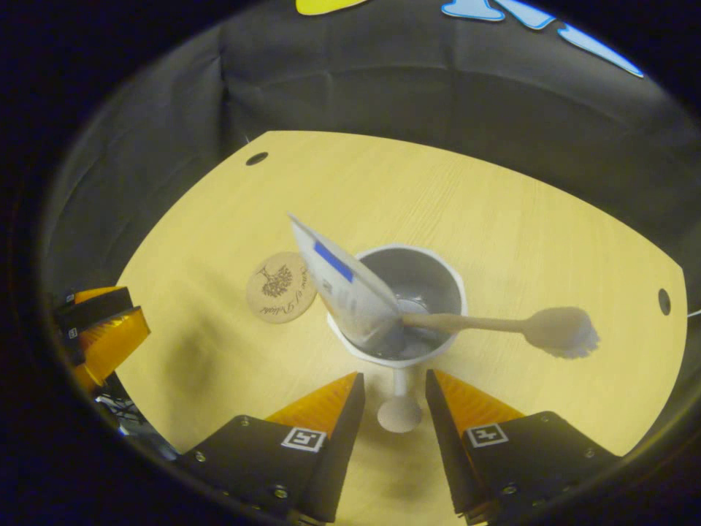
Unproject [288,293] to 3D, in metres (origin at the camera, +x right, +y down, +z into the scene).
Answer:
(-0.069, 0.037, 0.251)

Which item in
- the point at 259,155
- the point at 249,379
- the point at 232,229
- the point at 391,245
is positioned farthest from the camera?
the point at 259,155

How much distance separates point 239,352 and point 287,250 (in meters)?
0.150

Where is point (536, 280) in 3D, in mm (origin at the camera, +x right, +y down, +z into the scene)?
(203, 22, 198)

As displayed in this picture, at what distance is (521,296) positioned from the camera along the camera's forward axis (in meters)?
0.193

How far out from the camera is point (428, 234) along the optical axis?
0.860ft

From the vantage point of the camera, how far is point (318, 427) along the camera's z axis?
0.076m

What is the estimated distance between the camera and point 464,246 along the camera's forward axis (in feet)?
0.797

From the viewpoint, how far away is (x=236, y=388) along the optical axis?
0.203m

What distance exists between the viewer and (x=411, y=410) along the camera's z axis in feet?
0.286

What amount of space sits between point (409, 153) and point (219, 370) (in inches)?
18.60

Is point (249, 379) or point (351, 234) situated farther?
point (351, 234)

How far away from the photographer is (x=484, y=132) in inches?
11.95

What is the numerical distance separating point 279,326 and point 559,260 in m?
0.342

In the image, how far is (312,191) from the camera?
0.346 m

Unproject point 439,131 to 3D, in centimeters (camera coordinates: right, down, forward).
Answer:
(15.8, -29.1, 36.1)

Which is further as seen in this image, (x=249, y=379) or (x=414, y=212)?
(x=414, y=212)

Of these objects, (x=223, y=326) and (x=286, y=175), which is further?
(x=286, y=175)

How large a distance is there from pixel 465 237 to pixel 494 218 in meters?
0.061

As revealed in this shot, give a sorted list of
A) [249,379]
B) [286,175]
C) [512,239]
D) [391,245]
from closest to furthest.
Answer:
1. [391,245]
2. [249,379]
3. [512,239]
4. [286,175]

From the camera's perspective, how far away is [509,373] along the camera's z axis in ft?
0.510

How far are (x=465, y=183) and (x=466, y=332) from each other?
248mm

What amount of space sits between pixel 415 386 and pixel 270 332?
159 mm
